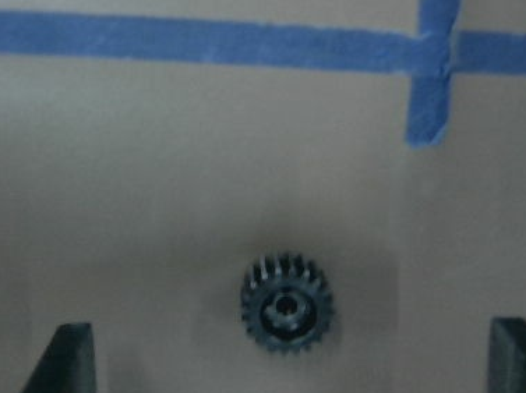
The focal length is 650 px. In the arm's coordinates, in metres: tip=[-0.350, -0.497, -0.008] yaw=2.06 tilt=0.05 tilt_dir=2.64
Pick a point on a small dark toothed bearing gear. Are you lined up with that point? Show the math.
Small dark toothed bearing gear: pixel (285, 304)
Spot straight below the gripper: (286, 334)
Error right in the image ≈ -0.001 m
Error up in the image ≈ 0.009 m
Image right, in the arm's axes = (cos(yaw), sin(yaw)) = (cos(2.06), sin(2.06)) = (-0.470, 0.883)
Image up, in the arm's axes = (-sin(yaw), cos(yaw)) = (-0.883, -0.470)
Move = error right * image right + error up * image up = -0.001 * (-0.470, 0.883) + 0.009 * (-0.883, -0.470) = (-0.007, -0.005) m
Goal = tip + move = (-0.350, -0.497) + (-0.007, -0.005) = (-0.357, -0.502) m
Distance to move = sqrt((-0.007)^2 + (-0.005)^2) = 0.009 m
Lined up (within 0.02 m)? 0.009 < 0.02, so yes
